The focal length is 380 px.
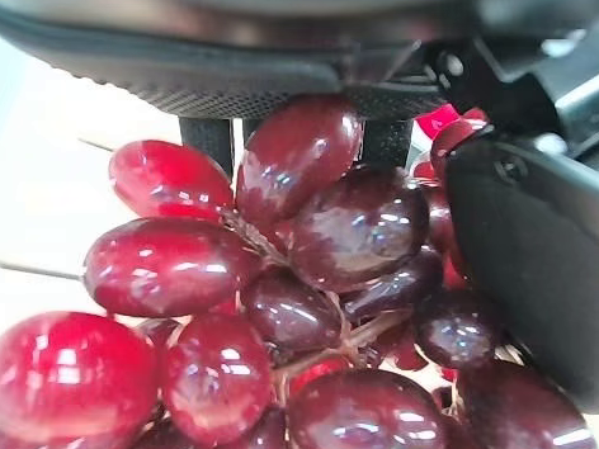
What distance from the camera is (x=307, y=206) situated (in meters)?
0.067

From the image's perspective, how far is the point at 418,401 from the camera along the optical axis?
0.065m

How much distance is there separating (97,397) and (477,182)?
0.067 meters

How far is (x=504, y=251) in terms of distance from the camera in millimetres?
67

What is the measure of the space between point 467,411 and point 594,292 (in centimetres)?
3.1

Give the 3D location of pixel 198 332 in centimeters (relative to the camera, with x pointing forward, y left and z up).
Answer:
(6.2, 1.7, -1.8)

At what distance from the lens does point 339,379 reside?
6.8 centimetres

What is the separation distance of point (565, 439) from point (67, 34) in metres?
0.099

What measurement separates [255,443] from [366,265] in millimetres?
36

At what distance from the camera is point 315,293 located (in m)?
0.072

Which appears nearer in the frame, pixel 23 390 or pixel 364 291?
pixel 23 390

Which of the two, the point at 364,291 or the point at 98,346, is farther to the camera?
the point at 364,291

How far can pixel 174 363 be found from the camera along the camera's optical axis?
0.060 metres

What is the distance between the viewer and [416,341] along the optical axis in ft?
0.252

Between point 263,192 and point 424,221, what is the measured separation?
2.8 cm

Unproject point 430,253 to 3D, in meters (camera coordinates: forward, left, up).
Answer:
(0.078, -0.027, -0.006)

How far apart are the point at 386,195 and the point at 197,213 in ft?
0.115

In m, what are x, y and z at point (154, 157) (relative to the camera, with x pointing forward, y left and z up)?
(0.072, 0.027, 0.013)

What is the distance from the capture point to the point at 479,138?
0.203 ft

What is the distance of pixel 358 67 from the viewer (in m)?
0.059

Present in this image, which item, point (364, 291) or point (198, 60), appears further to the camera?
point (364, 291)
